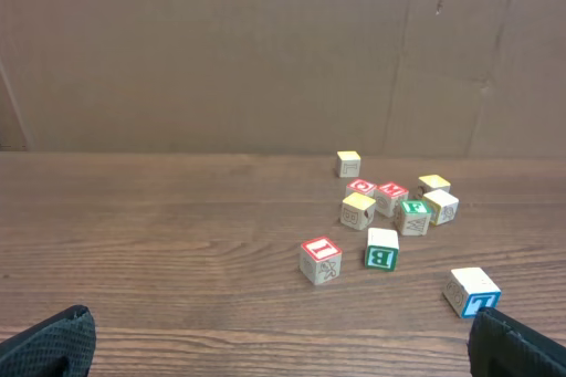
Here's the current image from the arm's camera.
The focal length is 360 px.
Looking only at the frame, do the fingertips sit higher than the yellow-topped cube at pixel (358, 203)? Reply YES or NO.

NO

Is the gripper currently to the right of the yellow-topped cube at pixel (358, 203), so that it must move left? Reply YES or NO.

NO

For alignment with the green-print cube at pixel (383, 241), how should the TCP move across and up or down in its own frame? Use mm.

right by 105 mm, down by 123 mm

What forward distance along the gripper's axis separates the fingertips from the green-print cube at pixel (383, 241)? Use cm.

23.2 cm

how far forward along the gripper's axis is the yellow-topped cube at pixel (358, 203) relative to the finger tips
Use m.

0.303 m

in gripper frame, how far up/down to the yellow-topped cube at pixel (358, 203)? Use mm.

down by 116 mm

